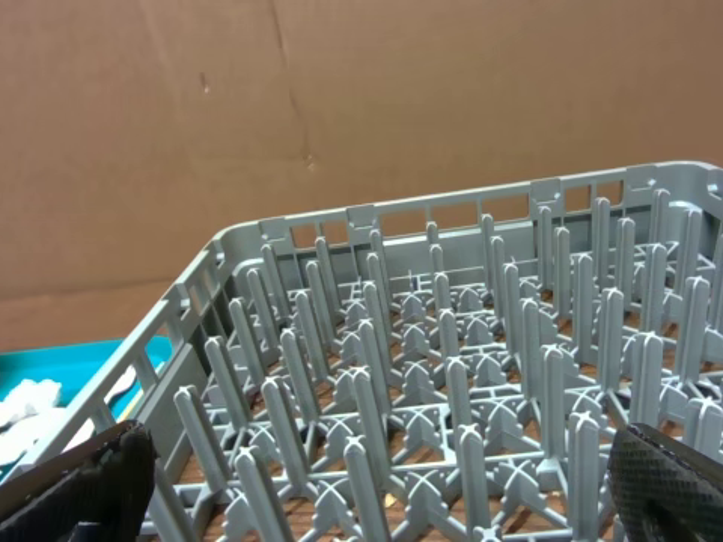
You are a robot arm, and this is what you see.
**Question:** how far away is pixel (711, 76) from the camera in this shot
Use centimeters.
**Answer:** 50.3 cm.

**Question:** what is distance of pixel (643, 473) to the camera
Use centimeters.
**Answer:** 8.2 cm.

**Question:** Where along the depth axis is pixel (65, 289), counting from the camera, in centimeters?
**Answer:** 72.1 cm.

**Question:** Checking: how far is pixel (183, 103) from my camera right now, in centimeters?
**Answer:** 58.1 cm.

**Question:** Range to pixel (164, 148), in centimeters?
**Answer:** 60.8 cm.

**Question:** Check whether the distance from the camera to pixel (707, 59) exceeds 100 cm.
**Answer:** Nope.

